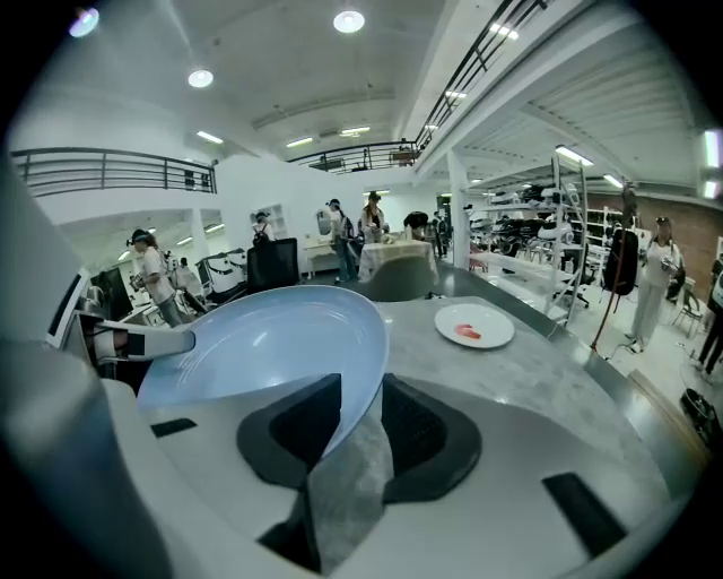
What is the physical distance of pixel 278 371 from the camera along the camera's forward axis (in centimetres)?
14.3

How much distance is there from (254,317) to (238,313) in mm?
22

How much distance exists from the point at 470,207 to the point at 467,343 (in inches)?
123.86

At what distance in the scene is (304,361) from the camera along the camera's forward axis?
0.479ft

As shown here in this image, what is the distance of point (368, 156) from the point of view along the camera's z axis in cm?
430.3

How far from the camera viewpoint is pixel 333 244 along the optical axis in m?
3.097

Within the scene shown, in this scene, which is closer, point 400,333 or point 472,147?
point 400,333

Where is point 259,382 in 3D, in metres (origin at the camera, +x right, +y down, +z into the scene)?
(-0.100, 0.088, 0.135)

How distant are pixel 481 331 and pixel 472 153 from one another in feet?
13.568

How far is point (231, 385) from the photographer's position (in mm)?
130

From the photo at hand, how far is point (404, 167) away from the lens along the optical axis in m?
4.243

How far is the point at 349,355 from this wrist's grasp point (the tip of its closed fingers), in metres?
0.033

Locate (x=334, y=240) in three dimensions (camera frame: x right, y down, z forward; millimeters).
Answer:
(-536, -918, 3051)

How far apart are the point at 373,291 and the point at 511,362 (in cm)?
75.6

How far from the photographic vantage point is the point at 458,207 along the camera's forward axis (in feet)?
8.645

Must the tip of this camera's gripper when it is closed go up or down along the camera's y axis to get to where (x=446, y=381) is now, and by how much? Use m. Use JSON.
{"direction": "down", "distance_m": 0.065}

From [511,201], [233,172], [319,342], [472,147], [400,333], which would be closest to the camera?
[319,342]

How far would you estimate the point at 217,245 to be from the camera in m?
3.873

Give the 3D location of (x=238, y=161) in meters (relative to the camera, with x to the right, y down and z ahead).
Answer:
(-3.027, -3.121, 2.971)

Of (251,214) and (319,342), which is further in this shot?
(251,214)

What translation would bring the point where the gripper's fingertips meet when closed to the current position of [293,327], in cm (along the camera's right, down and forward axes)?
(-6.7, -1.4, 6.2)

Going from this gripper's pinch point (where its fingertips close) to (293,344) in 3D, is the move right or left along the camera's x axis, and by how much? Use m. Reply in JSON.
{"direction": "left", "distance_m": 0.063}

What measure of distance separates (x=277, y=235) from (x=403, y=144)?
456.2 cm

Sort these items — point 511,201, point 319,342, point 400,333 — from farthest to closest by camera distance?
point 511,201 > point 400,333 > point 319,342

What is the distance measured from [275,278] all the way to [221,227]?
14.870 ft

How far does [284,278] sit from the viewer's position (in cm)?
118.9

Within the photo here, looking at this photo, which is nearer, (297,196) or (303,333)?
(303,333)
